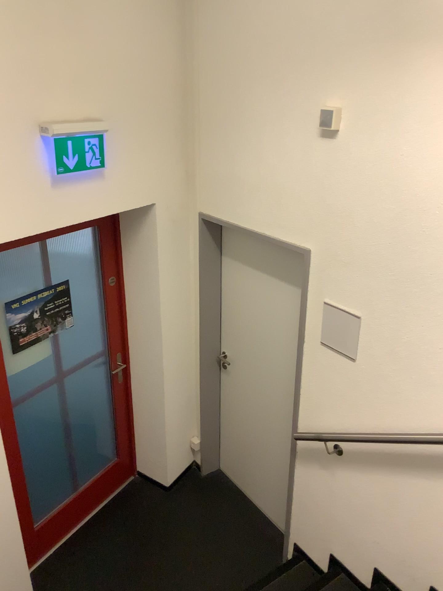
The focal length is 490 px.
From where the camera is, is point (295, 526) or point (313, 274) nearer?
point (313, 274)

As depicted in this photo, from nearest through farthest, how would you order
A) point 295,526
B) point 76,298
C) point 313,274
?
point 313,274 → point 295,526 → point 76,298

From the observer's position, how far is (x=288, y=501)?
2.82m

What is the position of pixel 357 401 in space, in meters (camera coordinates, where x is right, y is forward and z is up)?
(0.63, 2.24, -0.52)

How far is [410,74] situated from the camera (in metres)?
1.70

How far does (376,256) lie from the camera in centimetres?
198

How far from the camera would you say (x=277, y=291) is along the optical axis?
2762 millimetres

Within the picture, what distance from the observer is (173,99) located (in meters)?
2.77

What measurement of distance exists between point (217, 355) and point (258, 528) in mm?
1165

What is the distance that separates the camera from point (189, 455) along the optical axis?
3.76 m

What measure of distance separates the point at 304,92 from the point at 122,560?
284 centimetres

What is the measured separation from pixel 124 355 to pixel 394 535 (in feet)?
6.35

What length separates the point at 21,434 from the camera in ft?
9.36

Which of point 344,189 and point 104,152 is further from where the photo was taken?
point 104,152

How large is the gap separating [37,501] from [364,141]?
9.14ft

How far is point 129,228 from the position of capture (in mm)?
3023

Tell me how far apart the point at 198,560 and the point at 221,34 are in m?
3.00

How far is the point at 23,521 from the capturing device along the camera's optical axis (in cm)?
256

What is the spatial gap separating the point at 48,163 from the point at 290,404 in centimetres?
181

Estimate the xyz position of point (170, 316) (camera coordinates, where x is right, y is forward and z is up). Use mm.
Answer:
(-322, 3168, -176)

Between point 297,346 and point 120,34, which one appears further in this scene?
point 297,346

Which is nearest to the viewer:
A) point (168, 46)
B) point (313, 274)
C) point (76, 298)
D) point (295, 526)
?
point (313, 274)

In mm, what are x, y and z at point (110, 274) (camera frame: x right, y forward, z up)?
(-699, 3119, 91)
